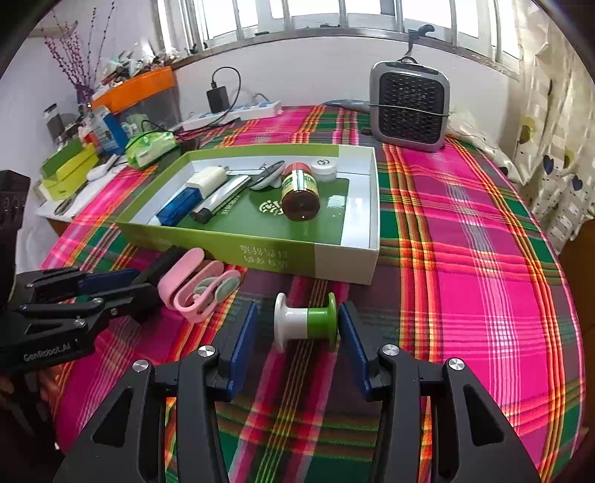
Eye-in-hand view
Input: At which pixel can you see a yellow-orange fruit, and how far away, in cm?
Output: I don't see any yellow-orange fruit in this image.
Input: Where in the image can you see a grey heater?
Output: x=409, y=106
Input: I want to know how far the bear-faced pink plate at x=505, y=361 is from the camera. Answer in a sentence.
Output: I don't see the bear-faced pink plate anywhere in the frame.
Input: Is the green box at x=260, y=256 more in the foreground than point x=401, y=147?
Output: Yes
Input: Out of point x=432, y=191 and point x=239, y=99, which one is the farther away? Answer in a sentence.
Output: The more distant is point x=239, y=99.
